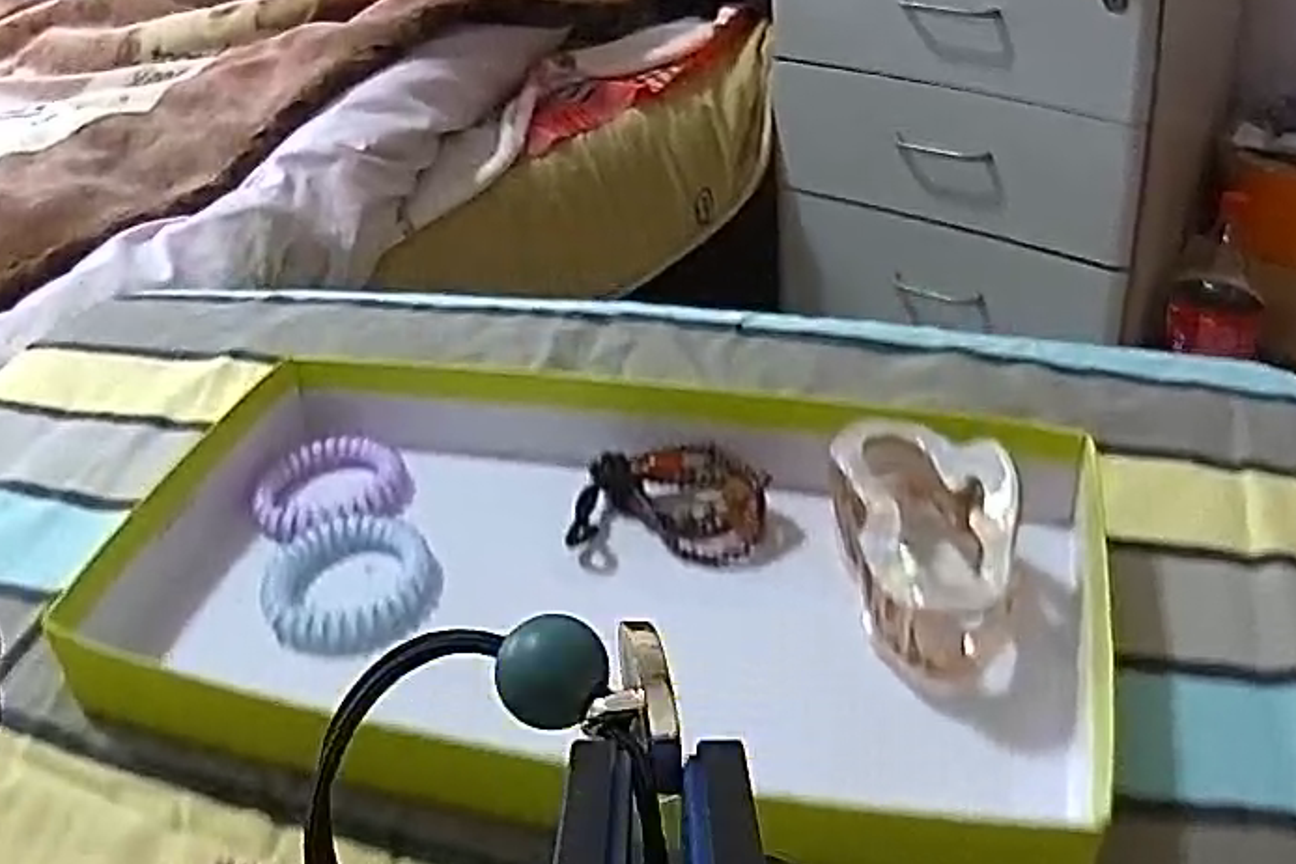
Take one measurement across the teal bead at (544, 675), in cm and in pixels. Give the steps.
Actual size ≈ 1.3 cm
Edge pixels: (509, 710), (591, 629)
Size in the image = √((591 − 509)² + (710 − 629)²) = 115 px
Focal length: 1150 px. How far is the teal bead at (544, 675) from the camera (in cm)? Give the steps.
Distance = focal length × actual size ÷ size in the image = 1150 × 1.3 ÷ 115 = 13.0 cm
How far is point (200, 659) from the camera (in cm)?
32.1
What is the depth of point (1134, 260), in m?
0.990
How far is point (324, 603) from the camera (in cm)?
33.7
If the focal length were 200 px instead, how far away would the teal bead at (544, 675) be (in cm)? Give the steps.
Distance = focal length × actual size ÷ size in the image = 200 × 1.3 ÷ 115 = 2.3 cm
